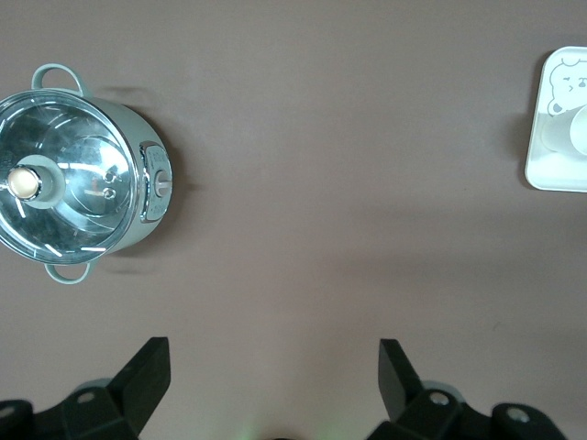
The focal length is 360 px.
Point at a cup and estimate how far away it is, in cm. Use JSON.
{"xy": [563, 137], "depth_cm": 51.4}
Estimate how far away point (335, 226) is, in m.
0.615
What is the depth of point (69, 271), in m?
0.646
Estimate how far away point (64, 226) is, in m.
0.545
